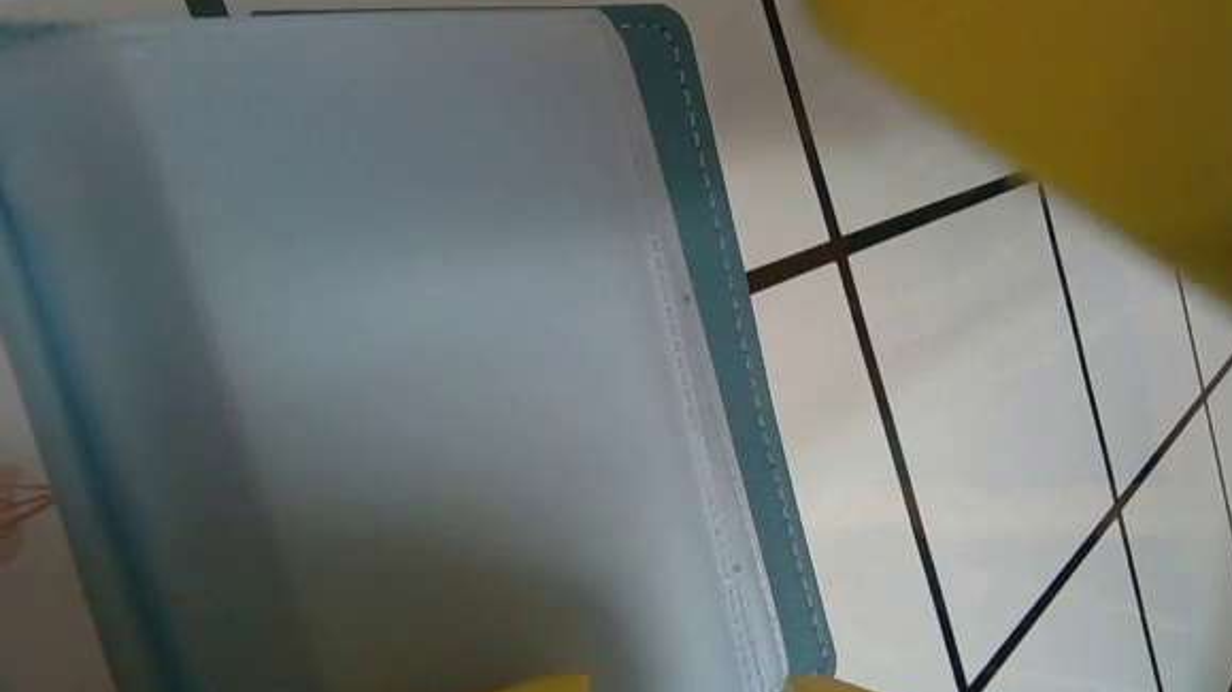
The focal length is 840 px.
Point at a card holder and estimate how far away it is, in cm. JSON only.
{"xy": [384, 382], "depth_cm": 8.6}
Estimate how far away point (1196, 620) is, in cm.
28.4
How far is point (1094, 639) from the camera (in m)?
0.226
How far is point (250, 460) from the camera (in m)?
0.077
